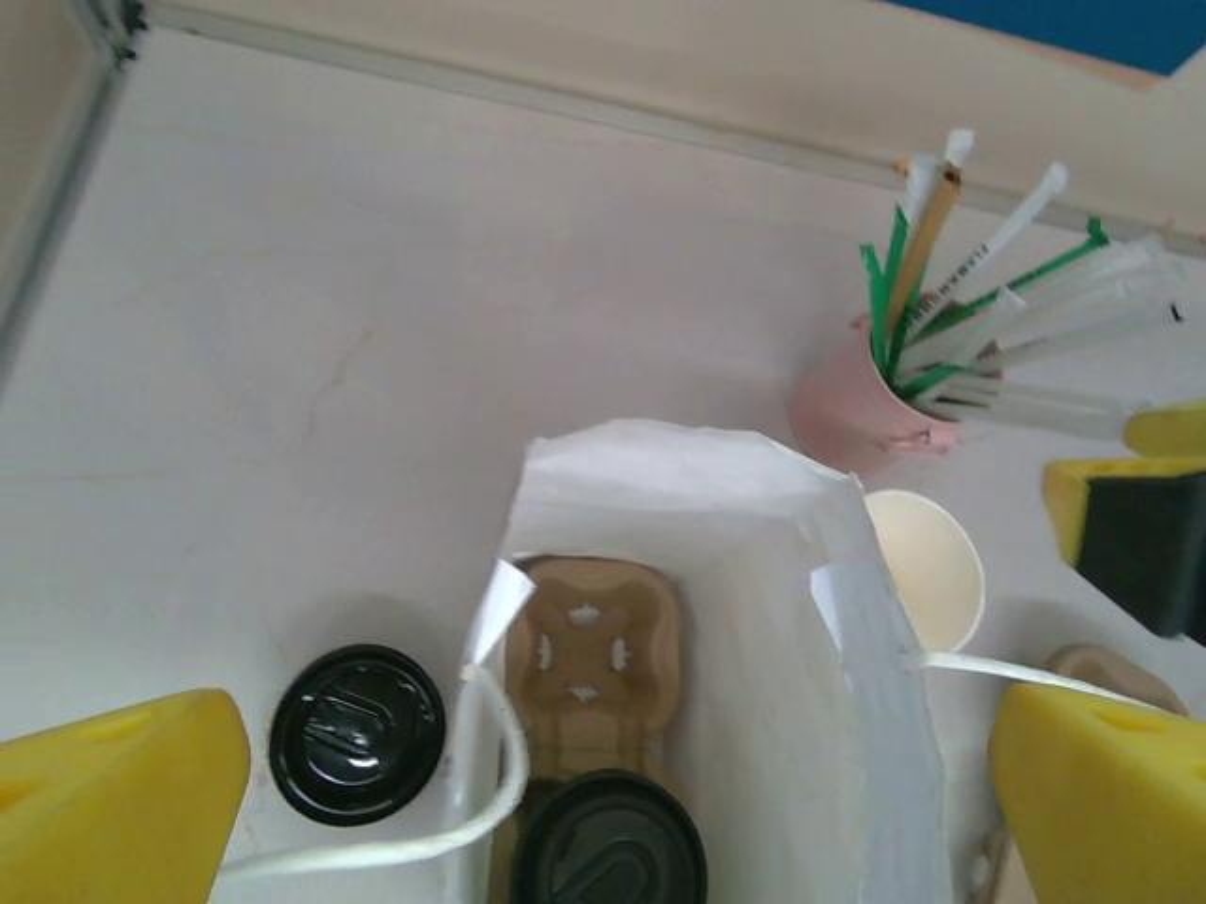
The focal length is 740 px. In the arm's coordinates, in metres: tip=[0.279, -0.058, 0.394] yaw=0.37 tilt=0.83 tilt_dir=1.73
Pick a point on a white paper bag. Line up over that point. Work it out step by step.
White paper bag: pixel (754, 567)
Where the gripper would land: (476, 728)
Offset right in the image ≈ 0.113 m
Offset up in the image ≈ 0.069 m
Image right, in the arm's axes = (cos(yaw), sin(yaw)) = (cos(0.37), sin(0.37)) = (0.932, 0.362)
Image up, in the arm's axes = (-sin(yaw), cos(yaw)) = (-0.362, 0.932)
Move = offset right · image right + offset up · image up = 0.113 · (0.932, 0.362) + 0.069 · (-0.362, 0.932) = (0.080, 0.105) m
Target = tip + move = (0.279, -0.058) + (0.080, 0.105) = (0.359, 0.047) m
Length of the move = √(0.080² + 0.105²) = 0.132 m
Lined up to begin with (within 0.02 m)? 0.132 ≥ 0.02, so no
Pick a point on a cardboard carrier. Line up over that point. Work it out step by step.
Cardboard carrier: pixel (586, 650)
Where the gripper would land: (476, 728)
Offset right in the image ≈ 0.066 m
Offset up in the image ≈ 0.046 m
Image right, in the arm's axes = (cos(yaw), sin(yaw)) = (cos(0.37), sin(0.37)) = (0.932, 0.362)
Image up, in the arm's axes = (-sin(yaw), cos(yaw)) = (-0.362, 0.932)
Move = offset right · image right + offset up · image up = 0.066 · (0.932, 0.362) + 0.046 · (-0.362, 0.932) = (0.045, 0.067) m
Target = tip + move = (0.279, -0.058) + (0.045, 0.067) = (0.324, 0.009) m
Length of the move = √(0.045² + 0.067²) = 0.081 m
Lined up to begin with (within 0.02 m)? 0.081 ≥ 0.02, so no
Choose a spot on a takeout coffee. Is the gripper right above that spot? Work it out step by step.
Takeout coffee: pixel (607, 854)
Where the gripper would land: (476, 728)
Offset right in the image ≈ 0.053 m
Offset up in the image ≈ -0.052 m
Image right, in the arm's axes = (cos(yaw), sin(yaw)) = (cos(0.37), sin(0.37)) = (0.932, 0.362)
Image up, in the arm's axes = (-sin(yaw), cos(yaw)) = (-0.362, 0.932)
Move = offset right · image right + offset up · image up = 0.053 · (0.932, 0.362) + (-0.052) · (-0.362, 0.932) = (0.068, -0.029) m
Target = tip + move = (0.279, -0.058) + (0.068, -0.029) = (0.347, -0.087) m
Length of the move = √(0.068² + (-0.029)²) = 0.074 m
Lined up (within 0.02 m)? 0.074 ≥ 0.02, so no
